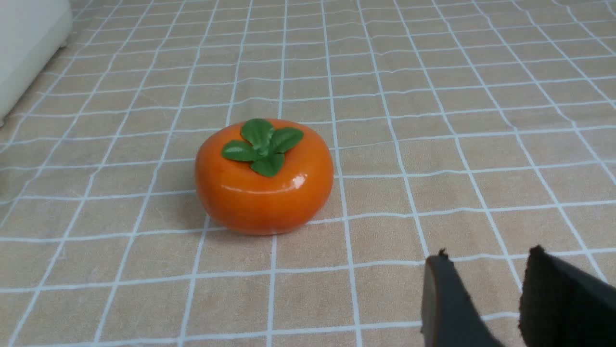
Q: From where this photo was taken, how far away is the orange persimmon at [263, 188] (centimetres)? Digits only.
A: 25.3
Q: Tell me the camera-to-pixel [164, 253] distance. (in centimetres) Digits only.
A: 28.6
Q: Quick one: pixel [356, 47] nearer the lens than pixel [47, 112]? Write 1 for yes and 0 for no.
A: 0
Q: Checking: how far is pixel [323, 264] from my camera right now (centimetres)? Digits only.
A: 27.2
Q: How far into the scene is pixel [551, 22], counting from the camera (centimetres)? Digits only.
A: 50.9
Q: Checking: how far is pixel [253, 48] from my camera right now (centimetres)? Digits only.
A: 50.4
